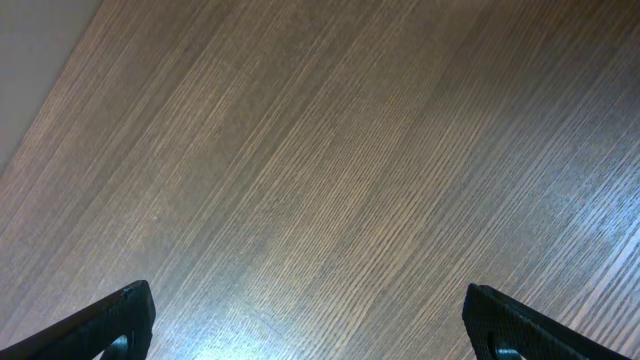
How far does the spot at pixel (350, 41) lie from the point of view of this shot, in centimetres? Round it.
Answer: 28 cm
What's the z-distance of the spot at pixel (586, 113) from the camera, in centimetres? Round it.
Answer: 24 cm
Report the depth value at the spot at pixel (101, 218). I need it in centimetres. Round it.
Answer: 32 cm
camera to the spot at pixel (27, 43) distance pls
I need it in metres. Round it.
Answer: 0.30 m
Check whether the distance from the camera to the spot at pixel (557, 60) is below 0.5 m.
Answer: Yes
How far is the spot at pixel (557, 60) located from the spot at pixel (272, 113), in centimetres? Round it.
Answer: 23 cm
